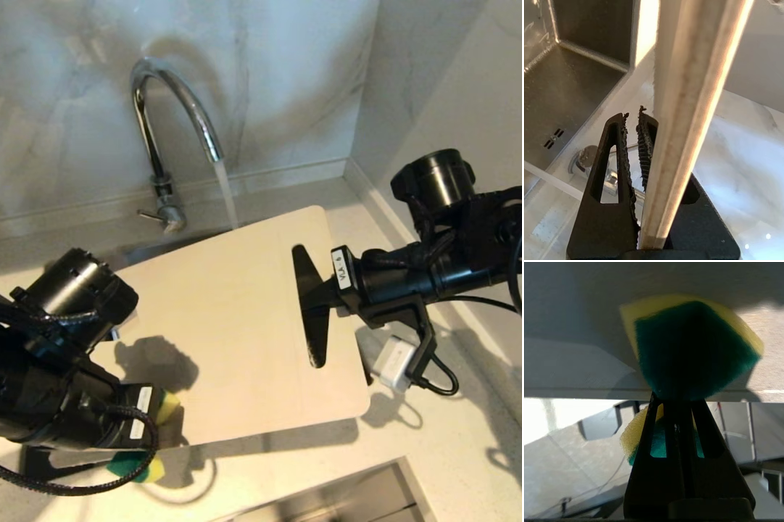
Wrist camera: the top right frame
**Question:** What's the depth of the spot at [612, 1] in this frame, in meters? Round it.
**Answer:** Roughly 0.52 meters.

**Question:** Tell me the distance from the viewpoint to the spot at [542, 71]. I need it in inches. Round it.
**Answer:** That's 23 inches.

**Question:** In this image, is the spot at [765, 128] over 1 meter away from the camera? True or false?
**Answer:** False

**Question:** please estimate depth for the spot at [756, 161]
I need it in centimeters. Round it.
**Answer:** Roughly 67 centimeters from the viewpoint.

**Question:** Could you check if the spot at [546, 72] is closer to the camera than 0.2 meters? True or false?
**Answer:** False

